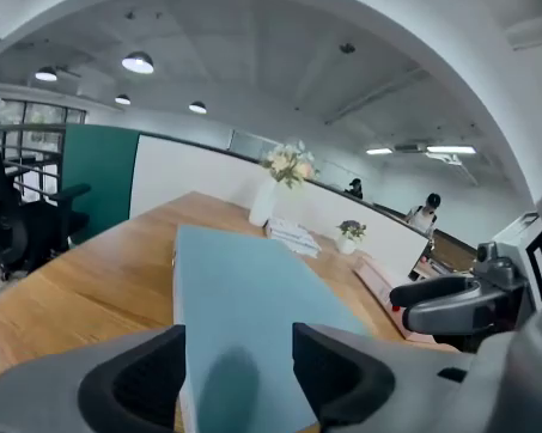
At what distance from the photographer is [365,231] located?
95.3 centimetres

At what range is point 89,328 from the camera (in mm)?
105

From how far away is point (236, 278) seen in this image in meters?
0.161

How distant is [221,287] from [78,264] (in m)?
0.234

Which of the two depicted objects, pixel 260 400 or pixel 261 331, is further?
pixel 261 331

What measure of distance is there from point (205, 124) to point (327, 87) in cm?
367.8

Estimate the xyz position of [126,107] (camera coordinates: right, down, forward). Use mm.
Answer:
(-4726, -3974, 4530)

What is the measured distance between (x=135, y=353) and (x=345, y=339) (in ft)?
0.270

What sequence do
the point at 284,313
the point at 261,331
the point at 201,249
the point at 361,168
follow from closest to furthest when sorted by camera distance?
1. the point at 261,331
2. the point at 284,313
3. the point at 201,249
4. the point at 361,168

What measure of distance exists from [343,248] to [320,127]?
5.968 metres

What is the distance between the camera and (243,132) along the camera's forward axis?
553.0cm

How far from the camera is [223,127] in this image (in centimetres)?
535.6

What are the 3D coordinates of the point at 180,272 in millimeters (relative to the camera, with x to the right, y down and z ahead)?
(-81, 50, 142)

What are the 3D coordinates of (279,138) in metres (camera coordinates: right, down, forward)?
(0.312, -2.517, 5.680)

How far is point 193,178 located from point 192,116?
5.686m

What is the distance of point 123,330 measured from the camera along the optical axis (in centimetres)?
12.6

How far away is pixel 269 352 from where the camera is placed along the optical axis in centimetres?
10.9

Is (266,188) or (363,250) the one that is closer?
(266,188)

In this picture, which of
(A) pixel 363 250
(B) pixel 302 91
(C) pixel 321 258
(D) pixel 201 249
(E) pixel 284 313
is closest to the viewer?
(E) pixel 284 313

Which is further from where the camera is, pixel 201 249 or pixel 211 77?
pixel 211 77

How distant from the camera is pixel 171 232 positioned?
14.66 inches

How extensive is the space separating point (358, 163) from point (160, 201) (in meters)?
6.673

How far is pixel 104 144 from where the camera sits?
696 mm
